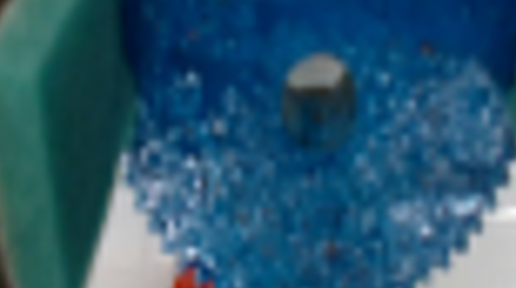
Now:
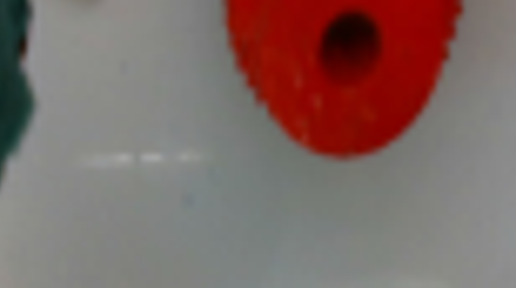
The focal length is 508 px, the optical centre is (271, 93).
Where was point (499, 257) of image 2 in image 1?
out of view
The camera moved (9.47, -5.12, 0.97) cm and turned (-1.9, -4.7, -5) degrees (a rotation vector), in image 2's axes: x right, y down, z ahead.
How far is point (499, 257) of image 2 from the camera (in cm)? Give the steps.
Same point in image 1: out of view, so can't triangulate
Depth ~ 38.3 cm
